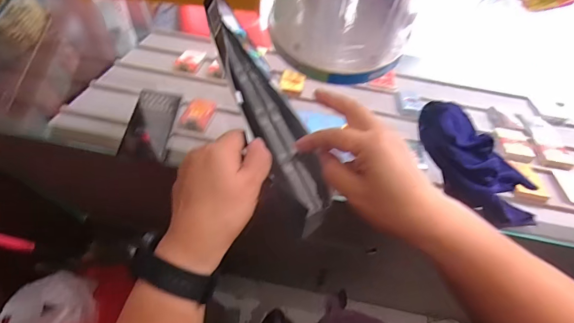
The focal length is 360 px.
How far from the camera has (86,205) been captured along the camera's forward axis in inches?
34.38

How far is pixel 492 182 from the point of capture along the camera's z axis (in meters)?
0.418

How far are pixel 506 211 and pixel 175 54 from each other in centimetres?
85.9

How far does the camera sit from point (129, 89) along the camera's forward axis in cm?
79.5

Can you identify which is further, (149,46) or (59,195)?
(149,46)

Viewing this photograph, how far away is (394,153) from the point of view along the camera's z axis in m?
0.272

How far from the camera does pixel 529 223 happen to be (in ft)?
1.419

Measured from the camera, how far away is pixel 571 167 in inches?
29.08

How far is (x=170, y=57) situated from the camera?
0.947m

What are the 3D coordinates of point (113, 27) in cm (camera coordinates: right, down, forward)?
(-52.4, -40.2, 105.9)

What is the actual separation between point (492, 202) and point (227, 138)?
313 mm

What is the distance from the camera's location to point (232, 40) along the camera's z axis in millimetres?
396

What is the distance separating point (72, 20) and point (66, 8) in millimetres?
31

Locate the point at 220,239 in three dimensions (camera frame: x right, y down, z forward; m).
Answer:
(-0.050, 0.058, 0.269)

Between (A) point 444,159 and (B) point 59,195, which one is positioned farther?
(B) point 59,195

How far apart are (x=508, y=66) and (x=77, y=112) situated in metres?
1.118

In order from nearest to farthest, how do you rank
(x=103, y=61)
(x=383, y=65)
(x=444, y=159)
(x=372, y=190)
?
(x=372, y=190) < (x=444, y=159) < (x=383, y=65) < (x=103, y=61)

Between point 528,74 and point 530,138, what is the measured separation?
0.314 m

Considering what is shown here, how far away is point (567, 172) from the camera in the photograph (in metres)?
0.737

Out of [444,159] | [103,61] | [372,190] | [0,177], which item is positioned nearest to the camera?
[372,190]

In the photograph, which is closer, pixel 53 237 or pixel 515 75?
pixel 53 237

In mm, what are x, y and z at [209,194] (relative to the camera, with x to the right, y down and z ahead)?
(-60, 25, 276)

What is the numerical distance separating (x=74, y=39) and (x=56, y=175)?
0.381 m
